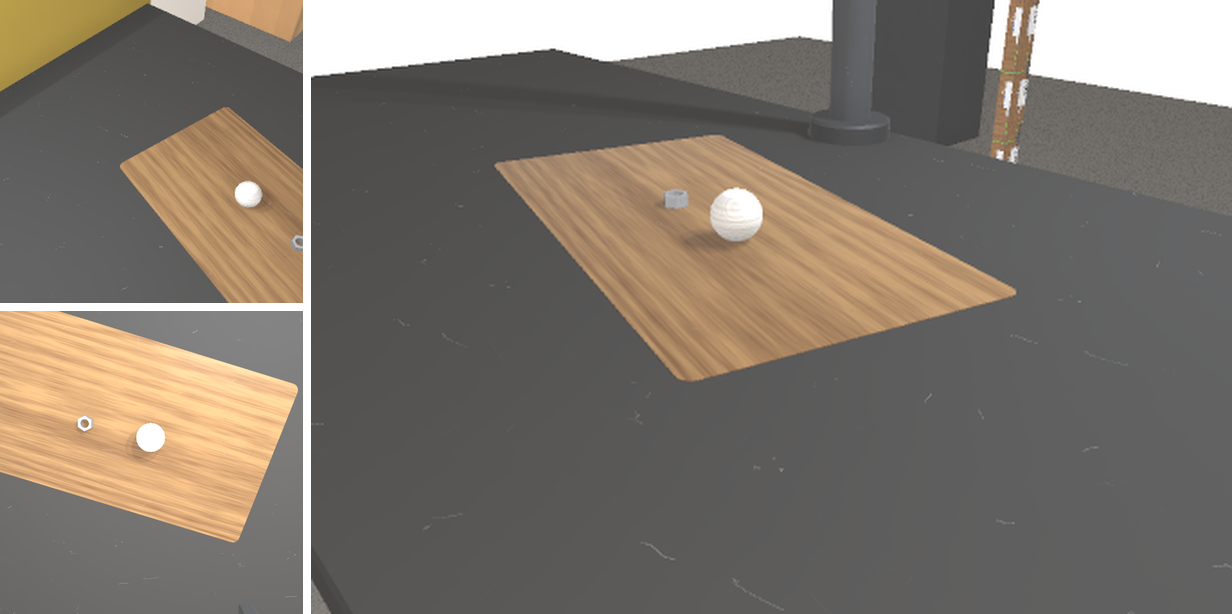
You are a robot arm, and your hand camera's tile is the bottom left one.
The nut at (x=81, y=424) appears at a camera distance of 404mm.
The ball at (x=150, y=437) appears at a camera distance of 371mm.
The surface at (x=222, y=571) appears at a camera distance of 449mm.
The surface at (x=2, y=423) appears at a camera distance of 416mm.
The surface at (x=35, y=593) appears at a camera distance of 471mm.
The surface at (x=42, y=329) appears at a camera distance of 388mm.
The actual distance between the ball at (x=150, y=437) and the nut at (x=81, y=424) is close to 108mm.
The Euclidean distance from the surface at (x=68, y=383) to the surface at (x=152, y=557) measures 295mm.
